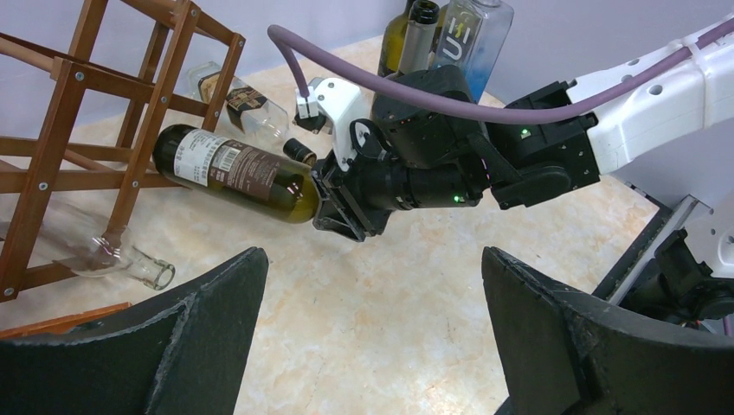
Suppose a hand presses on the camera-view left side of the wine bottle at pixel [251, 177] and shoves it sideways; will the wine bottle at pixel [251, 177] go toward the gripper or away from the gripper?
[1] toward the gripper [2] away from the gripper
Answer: 1
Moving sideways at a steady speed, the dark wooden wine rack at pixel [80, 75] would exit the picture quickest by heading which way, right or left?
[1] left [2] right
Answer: 1
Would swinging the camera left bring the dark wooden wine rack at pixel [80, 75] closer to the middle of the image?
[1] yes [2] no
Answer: 1
